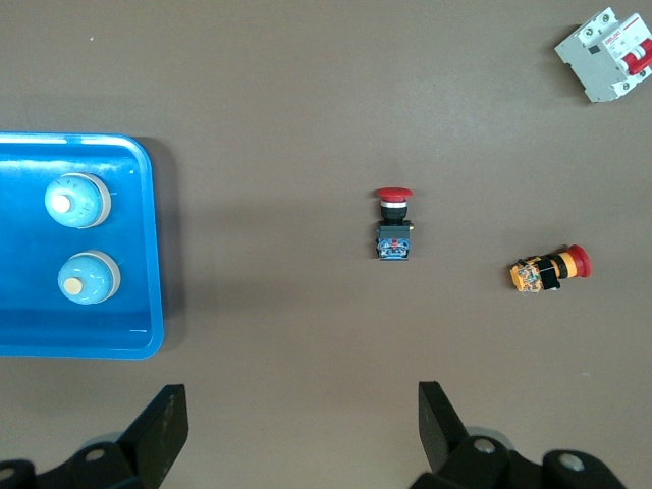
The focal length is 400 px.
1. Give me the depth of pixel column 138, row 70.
43.2 centimeters, roughly.
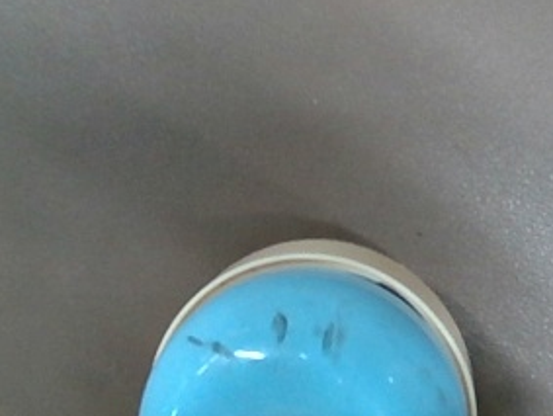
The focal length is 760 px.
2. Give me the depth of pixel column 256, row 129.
16.6 centimeters, roughly.
